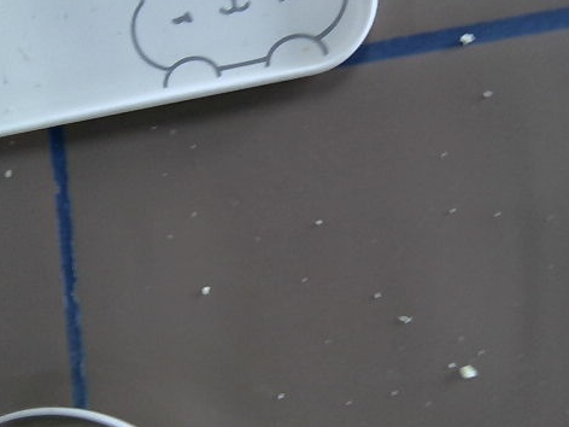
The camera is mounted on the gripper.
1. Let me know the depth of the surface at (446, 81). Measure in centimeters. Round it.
approx. 27 cm
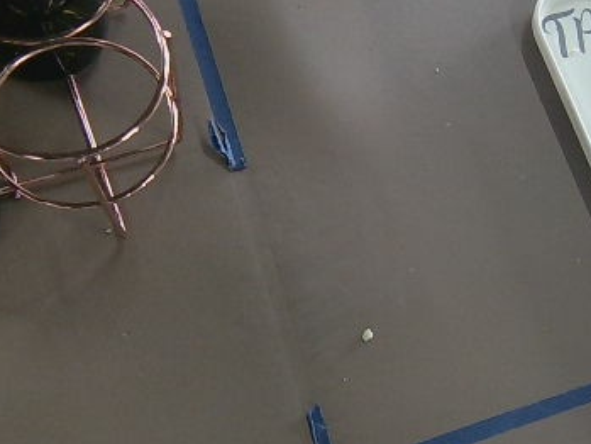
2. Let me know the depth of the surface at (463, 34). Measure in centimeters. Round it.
approx. 49 cm
